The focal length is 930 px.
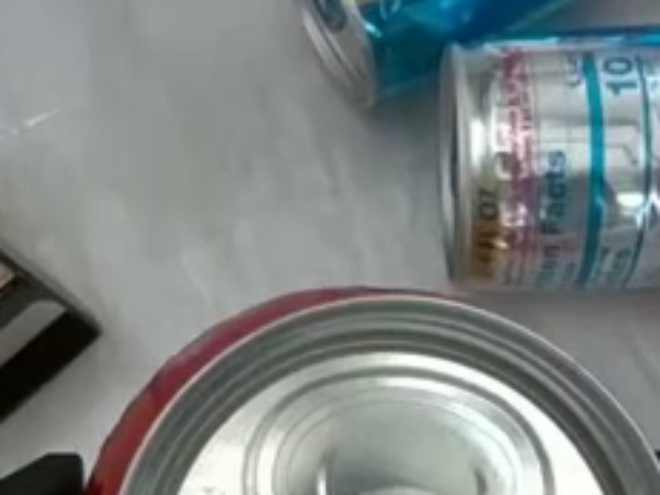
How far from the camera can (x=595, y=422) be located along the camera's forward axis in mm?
91

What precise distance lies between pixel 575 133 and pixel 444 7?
4.1cm

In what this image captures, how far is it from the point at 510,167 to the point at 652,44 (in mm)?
37

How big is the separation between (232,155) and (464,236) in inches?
2.95

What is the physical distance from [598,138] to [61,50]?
14.5 cm

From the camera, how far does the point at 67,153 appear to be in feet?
0.781

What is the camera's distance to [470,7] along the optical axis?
198 millimetres

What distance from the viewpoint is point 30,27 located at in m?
0.251

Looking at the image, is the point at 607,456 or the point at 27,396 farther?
the point at 27,396

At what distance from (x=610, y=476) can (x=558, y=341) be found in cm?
12.6

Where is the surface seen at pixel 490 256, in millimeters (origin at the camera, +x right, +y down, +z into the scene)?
(31, 2, 182)

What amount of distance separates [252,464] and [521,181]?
0.337 feet

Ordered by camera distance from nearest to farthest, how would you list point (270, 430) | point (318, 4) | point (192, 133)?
point (270, 430), point (318, 4), point (192, 133)

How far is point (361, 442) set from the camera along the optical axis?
3.52 inches

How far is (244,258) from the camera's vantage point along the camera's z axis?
0.226 m

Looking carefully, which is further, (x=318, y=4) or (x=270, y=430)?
(x=318, y=4)

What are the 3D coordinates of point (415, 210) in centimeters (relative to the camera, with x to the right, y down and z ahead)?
(2.0, -0.9, 22.7)

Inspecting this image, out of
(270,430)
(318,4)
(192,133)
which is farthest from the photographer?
(192,133)

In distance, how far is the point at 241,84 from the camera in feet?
0.792

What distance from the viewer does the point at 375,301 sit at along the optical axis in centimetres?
9.3

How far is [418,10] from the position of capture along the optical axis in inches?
7.70

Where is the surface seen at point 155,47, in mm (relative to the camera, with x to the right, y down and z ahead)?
(-46, -52, 247)

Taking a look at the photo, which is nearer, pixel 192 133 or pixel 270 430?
pixel 270 430
